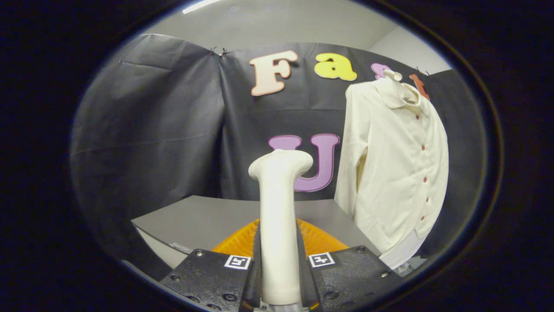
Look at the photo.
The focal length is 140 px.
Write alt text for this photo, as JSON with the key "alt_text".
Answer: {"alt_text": "Fisheye view from a gripper, with a cream buttoned shirt at the right and colorful letters on a black backdrop"}
How far does the camera sit from the spot at (197, 248)? Use a full sentence.
Answer: Judging by eye, the spot at (197, 248) is 16.3 centimetres from the camera.
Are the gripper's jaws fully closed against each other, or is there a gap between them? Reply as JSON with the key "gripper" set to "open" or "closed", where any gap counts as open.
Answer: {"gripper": "open"}
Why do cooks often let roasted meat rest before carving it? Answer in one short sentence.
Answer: Resting helps the meat keep more of its juices when it is cut.
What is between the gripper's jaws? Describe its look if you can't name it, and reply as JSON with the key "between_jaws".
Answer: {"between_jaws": "a long, smooth, off-white object with a flared end"}
